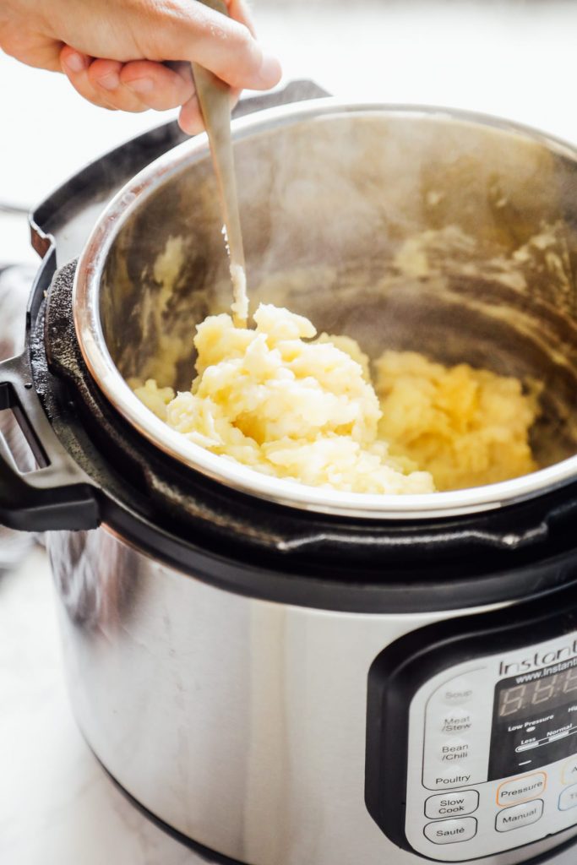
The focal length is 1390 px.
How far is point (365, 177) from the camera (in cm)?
68.8
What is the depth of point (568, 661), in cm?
49.0
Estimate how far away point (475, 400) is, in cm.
71.0
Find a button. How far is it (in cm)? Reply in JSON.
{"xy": [452, 830], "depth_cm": 52.9}
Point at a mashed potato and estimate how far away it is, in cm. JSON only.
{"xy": [341, 410], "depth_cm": 59.6}
